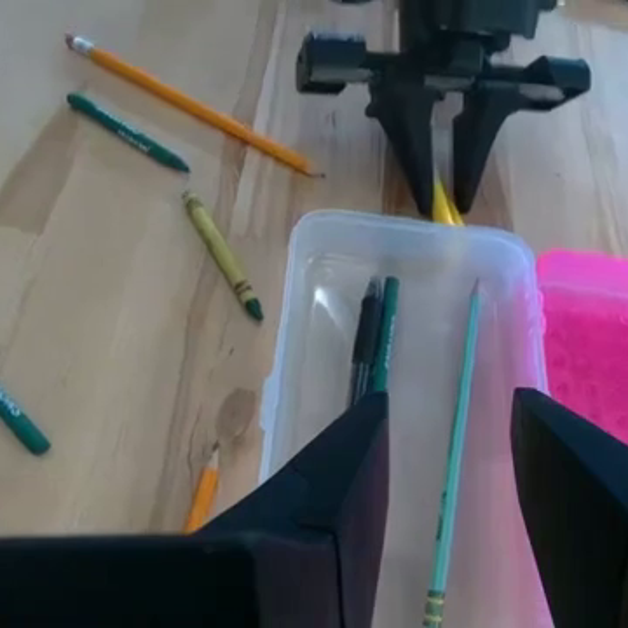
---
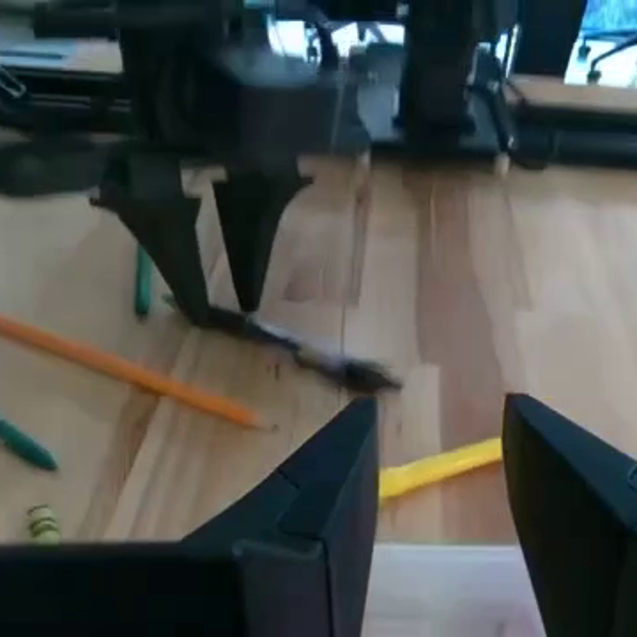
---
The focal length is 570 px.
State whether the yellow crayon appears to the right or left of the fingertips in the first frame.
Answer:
left
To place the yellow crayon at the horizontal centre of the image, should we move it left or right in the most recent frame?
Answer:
left
